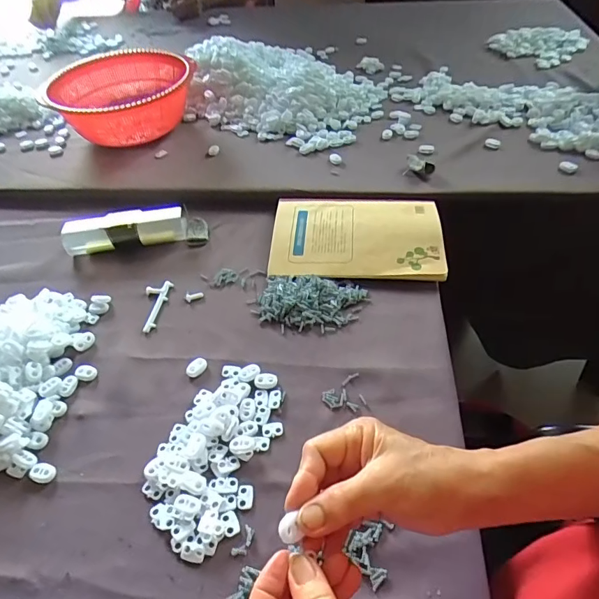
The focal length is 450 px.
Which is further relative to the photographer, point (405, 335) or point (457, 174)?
point (457, 174)

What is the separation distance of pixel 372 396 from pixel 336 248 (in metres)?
0.20

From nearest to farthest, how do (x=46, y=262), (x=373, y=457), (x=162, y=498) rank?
1. (x=373, y=457)
2. (x=162, y=498)
3. (x=46, y=262)

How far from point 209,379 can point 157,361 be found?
0.06 metres

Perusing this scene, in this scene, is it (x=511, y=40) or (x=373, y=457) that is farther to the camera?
(x=511, y=40)

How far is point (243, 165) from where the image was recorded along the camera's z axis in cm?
69.9

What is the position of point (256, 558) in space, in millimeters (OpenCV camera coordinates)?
(-32, 195, 338)

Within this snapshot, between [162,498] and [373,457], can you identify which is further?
[162,498]

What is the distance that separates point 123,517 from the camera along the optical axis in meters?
0.37

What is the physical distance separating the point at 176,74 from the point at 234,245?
0.43 meters

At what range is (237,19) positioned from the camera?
1287mm

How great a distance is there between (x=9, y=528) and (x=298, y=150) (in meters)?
0.60

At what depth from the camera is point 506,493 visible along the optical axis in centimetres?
27.0

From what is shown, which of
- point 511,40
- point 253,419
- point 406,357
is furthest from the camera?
point 511,40

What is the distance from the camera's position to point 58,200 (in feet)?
2.25

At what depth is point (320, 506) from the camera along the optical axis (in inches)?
10.49

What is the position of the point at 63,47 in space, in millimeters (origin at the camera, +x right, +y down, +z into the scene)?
(-617, -659, 1169)

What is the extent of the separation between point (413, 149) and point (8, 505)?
2.176 ft

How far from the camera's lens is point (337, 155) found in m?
0.69

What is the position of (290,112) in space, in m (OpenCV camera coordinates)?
(-0.015, -0.321, 0.768)

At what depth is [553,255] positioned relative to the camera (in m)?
0.63

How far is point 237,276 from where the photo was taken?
551 millimetres

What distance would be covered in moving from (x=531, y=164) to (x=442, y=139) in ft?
0.45
